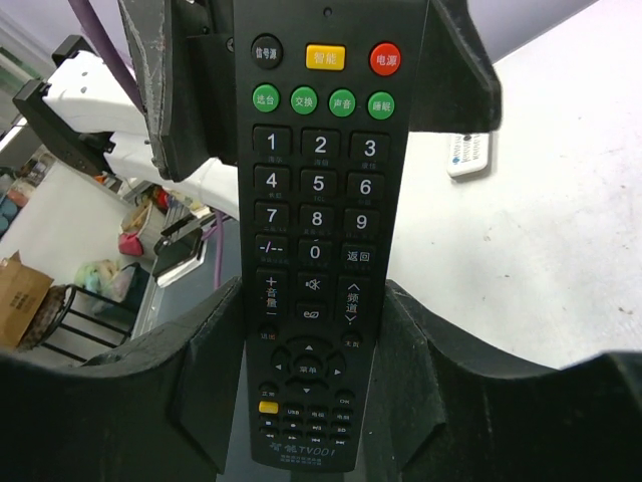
Operator: Tell me by how much the surface at (579,173) is farther from the camera than the surface at (278,61).
Robot: It's 30.3 centimeters deeper.
Operator: Say whether the surface at (544,340) sits closer to the lens than the surface at (336,462) does.
Robot: No.
Operator: How far is it from the surface at (376,109) over to the surface at (21,190)?
Robot: 289.7 centimeters
